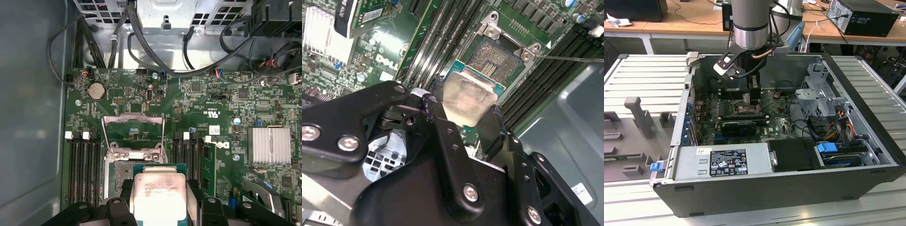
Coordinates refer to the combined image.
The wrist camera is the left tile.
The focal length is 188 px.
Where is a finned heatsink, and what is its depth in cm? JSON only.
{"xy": [269, 146], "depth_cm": 21.3}
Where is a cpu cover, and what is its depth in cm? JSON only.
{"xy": [133, 119], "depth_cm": 23.0}
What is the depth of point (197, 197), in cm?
11.7
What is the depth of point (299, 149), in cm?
22.5
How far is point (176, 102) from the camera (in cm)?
23.1
